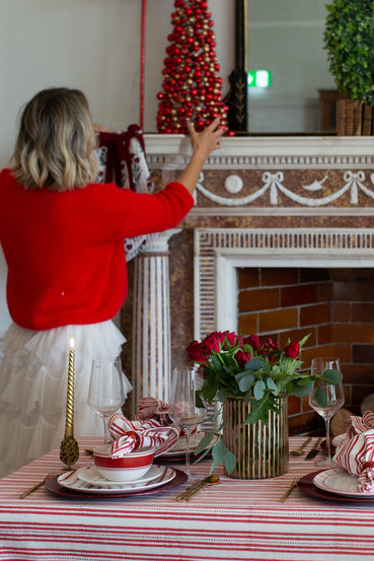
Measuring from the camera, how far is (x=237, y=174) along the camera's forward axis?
12.0ft

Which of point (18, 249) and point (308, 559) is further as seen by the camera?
point (18, 249)

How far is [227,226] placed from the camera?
367cm

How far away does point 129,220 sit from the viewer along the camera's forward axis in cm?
289

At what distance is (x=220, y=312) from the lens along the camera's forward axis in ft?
12.2

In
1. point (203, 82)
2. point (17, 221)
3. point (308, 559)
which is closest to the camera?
point (308, 559)

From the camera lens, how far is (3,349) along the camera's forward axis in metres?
3.10

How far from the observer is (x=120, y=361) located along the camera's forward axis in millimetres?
3297

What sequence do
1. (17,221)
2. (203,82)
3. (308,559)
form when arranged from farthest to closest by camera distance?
(203,82)
(17,221)
(308,559)

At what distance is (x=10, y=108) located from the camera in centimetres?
385

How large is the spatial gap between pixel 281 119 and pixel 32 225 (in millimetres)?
1198

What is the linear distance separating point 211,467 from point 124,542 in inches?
14.5

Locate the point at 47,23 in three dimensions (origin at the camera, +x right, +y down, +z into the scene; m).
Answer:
(-0.52, -0.94, 3.85)

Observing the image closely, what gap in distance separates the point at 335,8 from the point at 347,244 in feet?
2.64

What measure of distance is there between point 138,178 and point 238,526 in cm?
195

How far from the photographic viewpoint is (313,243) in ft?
11.9

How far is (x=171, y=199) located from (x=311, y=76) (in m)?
0.88

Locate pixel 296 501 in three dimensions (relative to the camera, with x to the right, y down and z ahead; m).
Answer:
(0.21, 0.42, 1.88)

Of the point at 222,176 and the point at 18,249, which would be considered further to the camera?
the point at 222,176

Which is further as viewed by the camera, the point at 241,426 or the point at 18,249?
the point at 18,249

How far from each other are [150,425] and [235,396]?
0.22m

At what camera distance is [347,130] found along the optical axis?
11.7 feet

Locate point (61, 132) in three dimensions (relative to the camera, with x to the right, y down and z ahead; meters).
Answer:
(-0.34, -0.40, 2.79)
